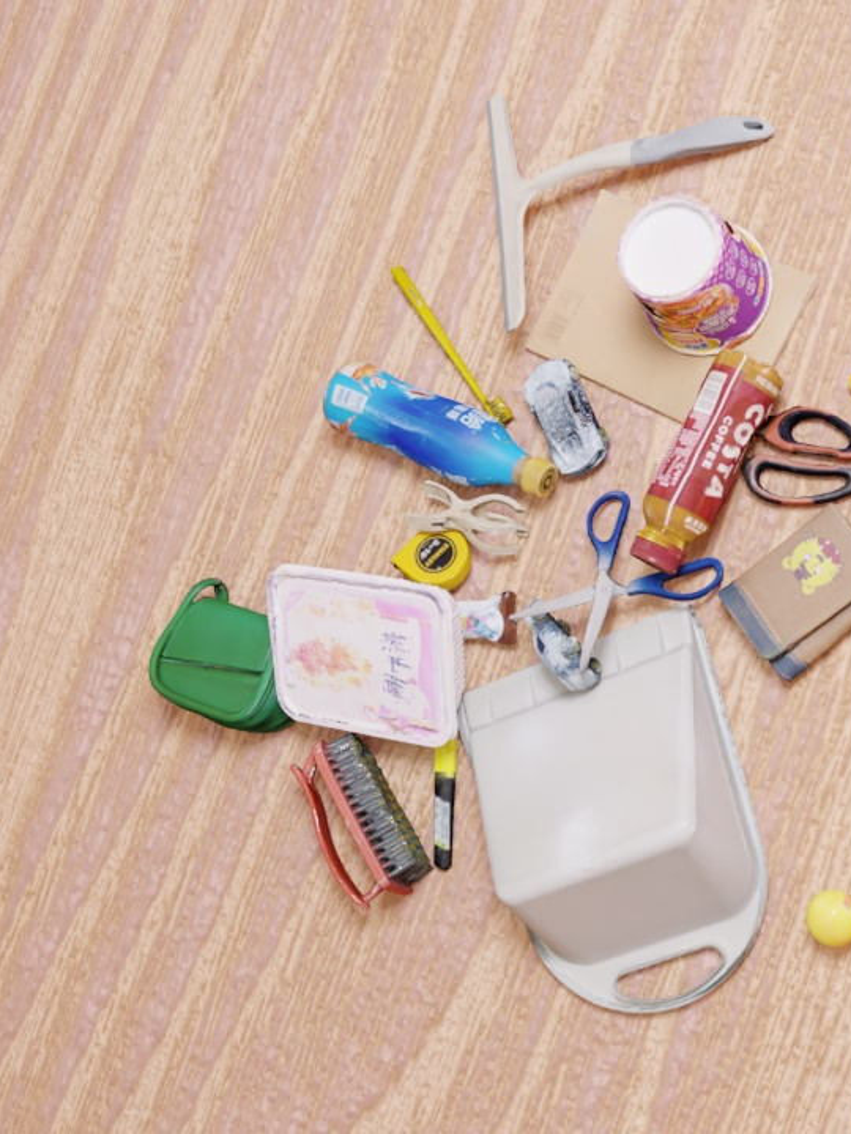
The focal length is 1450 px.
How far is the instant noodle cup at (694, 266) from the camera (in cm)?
112.1
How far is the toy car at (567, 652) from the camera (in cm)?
114.0
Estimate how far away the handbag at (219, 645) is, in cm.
125.6
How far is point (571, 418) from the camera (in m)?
1.172
